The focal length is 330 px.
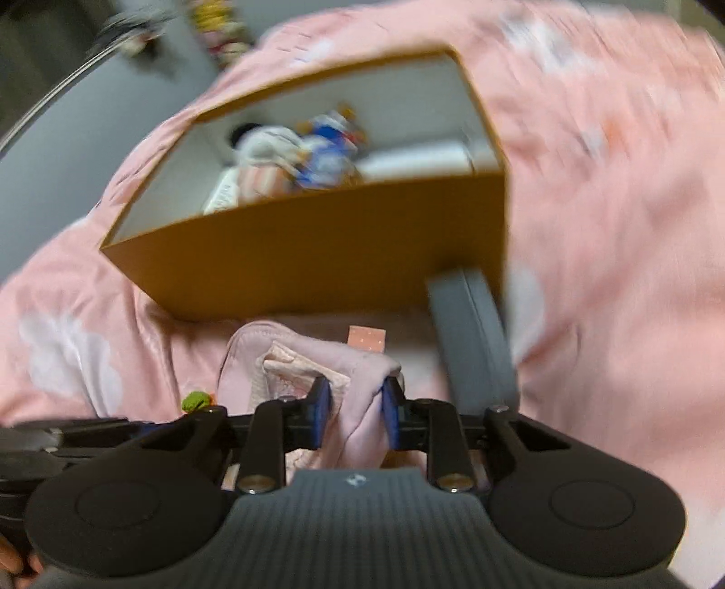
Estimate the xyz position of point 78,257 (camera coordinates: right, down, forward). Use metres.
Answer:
(-0.328, -0.056, 0.297)

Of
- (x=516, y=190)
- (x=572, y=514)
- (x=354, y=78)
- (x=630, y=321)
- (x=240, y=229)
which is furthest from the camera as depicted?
(x=354, y=78)

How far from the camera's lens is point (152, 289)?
25.8cm

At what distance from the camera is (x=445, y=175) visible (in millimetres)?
142

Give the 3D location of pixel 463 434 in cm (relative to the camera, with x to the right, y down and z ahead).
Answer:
(2.6, 3.1, 7.5)

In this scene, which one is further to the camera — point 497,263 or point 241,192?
point 241,192

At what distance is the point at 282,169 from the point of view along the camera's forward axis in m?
0.305

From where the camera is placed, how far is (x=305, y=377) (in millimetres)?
149

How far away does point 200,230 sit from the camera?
189 mm

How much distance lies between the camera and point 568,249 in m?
0.185

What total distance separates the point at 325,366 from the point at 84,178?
4.960 feet

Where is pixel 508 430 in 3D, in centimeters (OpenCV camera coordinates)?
(3.8, 3.1, 7.4)

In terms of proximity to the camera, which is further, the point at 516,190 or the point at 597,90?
the point at 597,90

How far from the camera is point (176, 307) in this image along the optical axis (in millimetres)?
284

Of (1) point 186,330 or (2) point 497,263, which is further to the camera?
(1) point 186,330

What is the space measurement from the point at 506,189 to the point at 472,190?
1.7 cm

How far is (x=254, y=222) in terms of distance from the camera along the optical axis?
0.180 metres

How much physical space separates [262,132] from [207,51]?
1.992 m

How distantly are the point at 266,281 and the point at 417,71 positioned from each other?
244mm

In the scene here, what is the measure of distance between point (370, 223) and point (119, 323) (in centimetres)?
25.5

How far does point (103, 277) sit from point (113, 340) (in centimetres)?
8.2

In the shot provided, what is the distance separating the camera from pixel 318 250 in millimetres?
196

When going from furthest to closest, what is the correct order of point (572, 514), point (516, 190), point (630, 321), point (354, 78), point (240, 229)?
1. point (354, 78)
2. point (516, 190)
3. point (240, 229)
4. point (630, 321)
5. point (572, 514)
